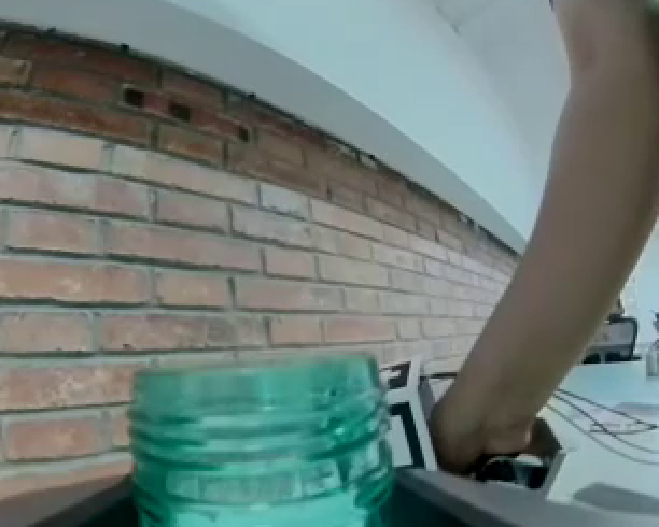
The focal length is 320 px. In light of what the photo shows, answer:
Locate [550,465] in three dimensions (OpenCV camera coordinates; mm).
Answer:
(162, 134, 185)

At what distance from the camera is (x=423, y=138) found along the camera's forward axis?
0.771 meters

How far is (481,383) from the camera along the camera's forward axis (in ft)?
0.640

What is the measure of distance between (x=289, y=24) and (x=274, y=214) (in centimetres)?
33.3

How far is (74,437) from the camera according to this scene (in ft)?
0.833

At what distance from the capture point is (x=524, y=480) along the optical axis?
0.190 meters

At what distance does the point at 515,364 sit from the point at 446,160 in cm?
77.5

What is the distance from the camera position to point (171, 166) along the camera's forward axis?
0.442 metres

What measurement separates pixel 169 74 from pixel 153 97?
0.215ft

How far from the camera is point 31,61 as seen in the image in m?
0.313

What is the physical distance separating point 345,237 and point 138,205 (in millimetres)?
419

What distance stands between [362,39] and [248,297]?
2.125 feet

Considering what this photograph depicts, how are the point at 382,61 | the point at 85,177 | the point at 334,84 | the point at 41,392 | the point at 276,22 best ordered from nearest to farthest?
the point at 41,392
the point at 85,177
the point at 276,22
the point at 334,84
the point at 382,61

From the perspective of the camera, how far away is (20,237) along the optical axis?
27.2 centimetres

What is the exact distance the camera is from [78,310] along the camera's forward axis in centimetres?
30.1

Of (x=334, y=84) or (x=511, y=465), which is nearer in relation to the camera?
(x=511, y=465)

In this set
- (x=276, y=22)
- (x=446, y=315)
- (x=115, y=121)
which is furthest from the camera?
(x=446, y=315)

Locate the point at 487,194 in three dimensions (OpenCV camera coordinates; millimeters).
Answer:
(538, -242, 1090)

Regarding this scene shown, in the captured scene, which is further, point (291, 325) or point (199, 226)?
point (291, 325)

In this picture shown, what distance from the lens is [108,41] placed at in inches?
14.82

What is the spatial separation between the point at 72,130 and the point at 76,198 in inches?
4.10

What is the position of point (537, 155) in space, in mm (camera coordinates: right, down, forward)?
(1322, -707, 1948)

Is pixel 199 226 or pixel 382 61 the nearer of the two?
pixel 199 226
